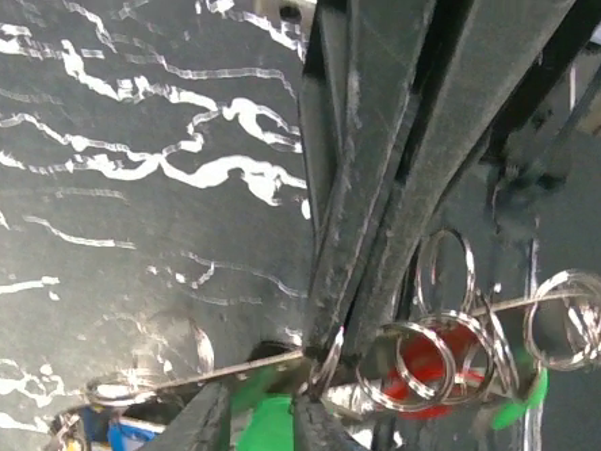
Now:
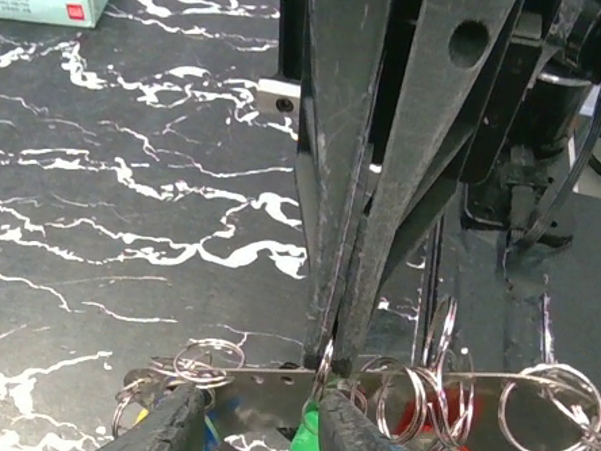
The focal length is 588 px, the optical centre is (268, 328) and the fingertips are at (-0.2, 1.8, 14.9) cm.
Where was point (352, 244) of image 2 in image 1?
[379, 219]
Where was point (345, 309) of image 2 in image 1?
[363, 297]
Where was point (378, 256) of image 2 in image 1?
[410, 237]
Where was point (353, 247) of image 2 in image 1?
[380, 223]
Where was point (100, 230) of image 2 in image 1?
[46, 133]
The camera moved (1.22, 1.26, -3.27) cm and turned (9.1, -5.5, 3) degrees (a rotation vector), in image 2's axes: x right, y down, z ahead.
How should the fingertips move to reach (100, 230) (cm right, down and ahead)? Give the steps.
Match in image 1: (46, 133)
Lens distortion: small, but the parallax is too slight for a reliable depth
Estimated depth ≈ 35.3 cm
Right of the camera = (x − centre x) × depth ÷ focal length = (100 − 268) × 35.3 ÷ 588 = -10.1 cm
Down from the camera = (y − centre y) × depth ÷ focal length = (230 − 328) × 35.3 ÷ 588 = -5.9 cm
From the fingertips = (right, down, depth) − fingertips = (-10.1, -5.9, 35.3) − (-0.2, 1.8, 14.9) = (-9.9, -7.7, 20.4) cm
Between the fingers? no
